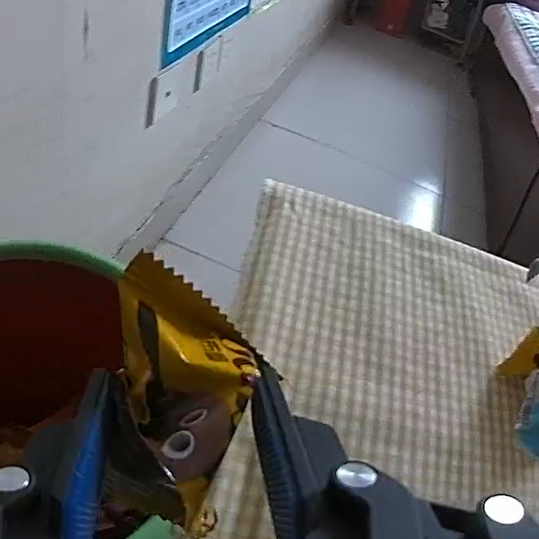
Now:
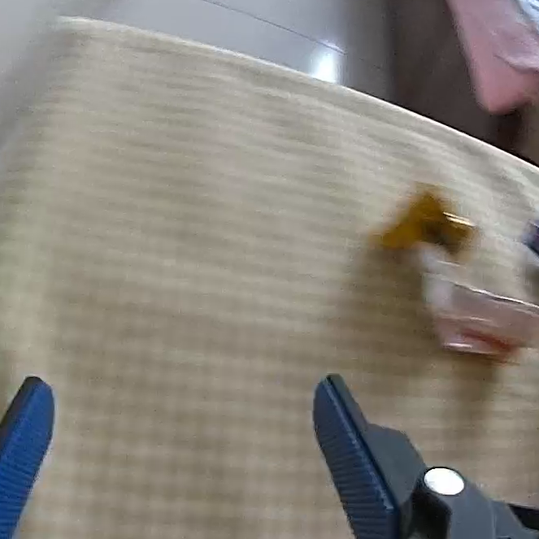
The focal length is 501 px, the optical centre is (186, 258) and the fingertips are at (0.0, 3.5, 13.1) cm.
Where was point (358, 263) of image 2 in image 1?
[490, 387]
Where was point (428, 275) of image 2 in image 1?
[536, 394]
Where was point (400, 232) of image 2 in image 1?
[520, 364]
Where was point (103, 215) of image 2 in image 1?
[312, 345]
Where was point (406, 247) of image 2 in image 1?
[524, 375]
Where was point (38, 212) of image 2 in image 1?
[266, 340]
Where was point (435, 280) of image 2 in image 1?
out of view
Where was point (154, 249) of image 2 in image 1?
[348, 372]
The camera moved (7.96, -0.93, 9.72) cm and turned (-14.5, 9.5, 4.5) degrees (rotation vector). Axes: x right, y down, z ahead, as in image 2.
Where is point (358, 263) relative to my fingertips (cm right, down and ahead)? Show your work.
Same point in image 1: (490, 387)
Lens distortion: too large to triangulate
Depth by eye ≈ 28.8 cm
Right of the camera ≈ 10.3 cm
Down from the camera ≈ 0.3 cm
Offset = (right, down, depth) - fingertips = (10.3, 0.3, 28.8) - (0.0, 3.5, 13.1) = (10.3, -3.2, 15.7) cm
Between the fingers? no
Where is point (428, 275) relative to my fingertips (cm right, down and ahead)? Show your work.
Same point in image 1: (536, 394)
Lens distortion: too large to triangulate
Depth by eye ≈ 25.5 cm
Right of the camera ≈ 13.4 cm
Down from the camera ≈ 0.9 cm
Offset = (right, down, depth) - fingertips = (13.4, 0.9, 25.5) - (0.0, 3.5, 13.1) = (13.4, -2.6, 12.4) cm
Between the fingers? no
